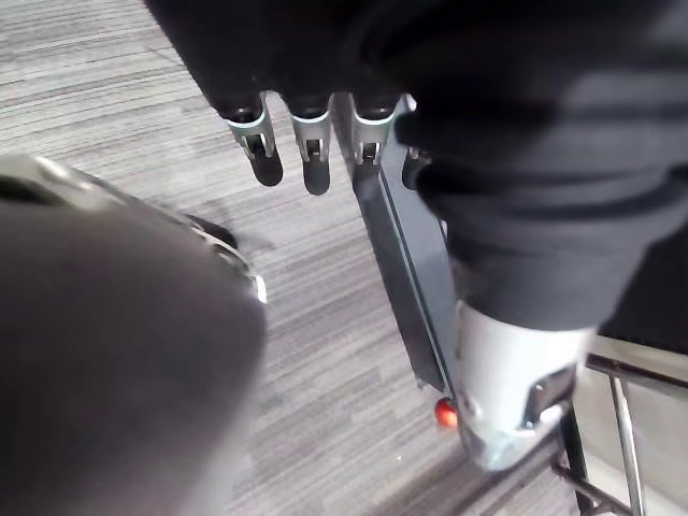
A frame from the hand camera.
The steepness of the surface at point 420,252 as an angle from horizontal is 2°.
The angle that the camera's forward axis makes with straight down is 19°.
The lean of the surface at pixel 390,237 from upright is 7°.
